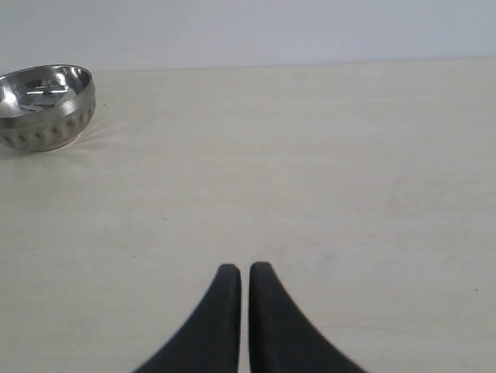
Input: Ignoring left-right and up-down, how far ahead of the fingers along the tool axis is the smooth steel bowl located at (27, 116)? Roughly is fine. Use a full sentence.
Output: The fingertips would draw level with the smooth steel bowl located at (27, 116) after a forward move of 318 mm.
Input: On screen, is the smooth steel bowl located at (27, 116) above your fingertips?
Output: Yes.
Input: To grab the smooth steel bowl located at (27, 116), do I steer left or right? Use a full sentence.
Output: In the photo, the smooth steel bowl located at (27, 116) is found to the left of the gripper.
